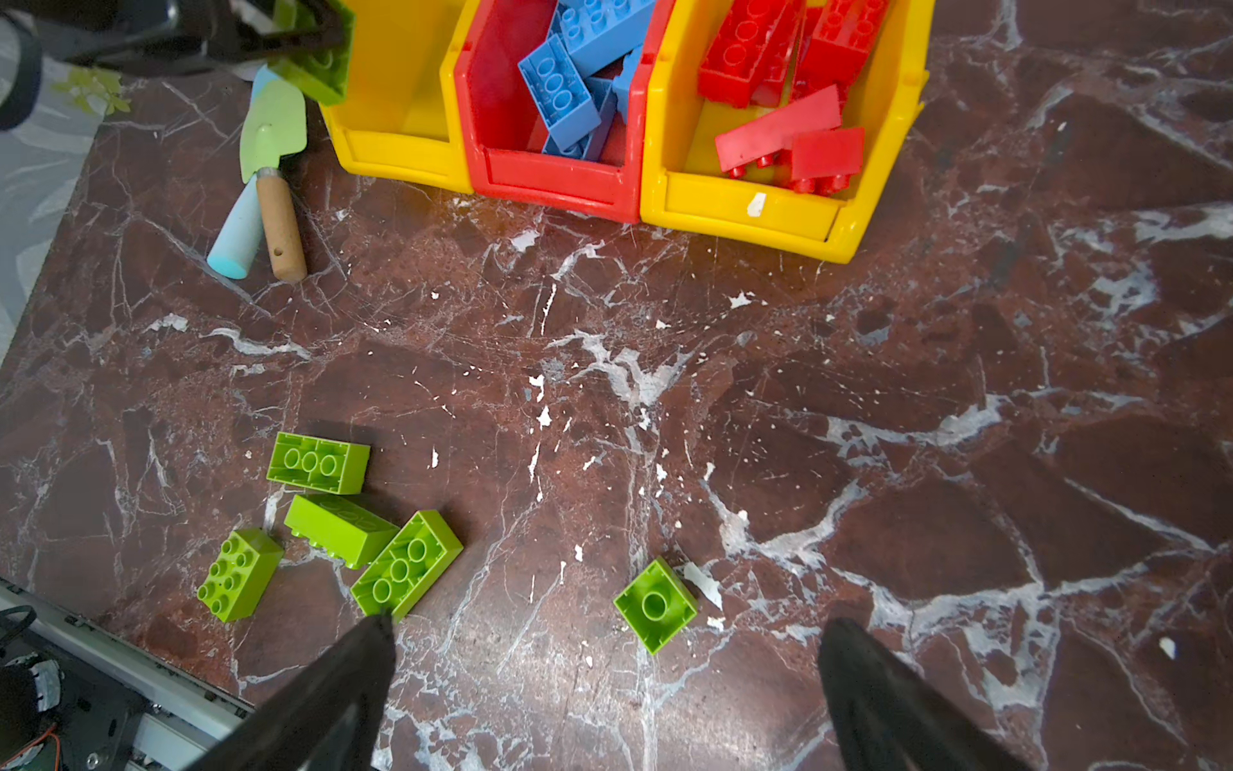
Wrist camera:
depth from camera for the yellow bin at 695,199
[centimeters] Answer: roughly 24.5 cm
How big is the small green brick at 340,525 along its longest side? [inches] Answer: roughly 2.6 in
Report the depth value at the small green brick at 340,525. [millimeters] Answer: roughly 273 mm
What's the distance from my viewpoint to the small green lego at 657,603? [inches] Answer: roughly 9.2 in
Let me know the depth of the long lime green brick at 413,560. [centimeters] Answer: roughly 26.6 cm
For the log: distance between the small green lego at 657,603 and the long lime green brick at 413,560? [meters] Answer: roughly 0.148 m
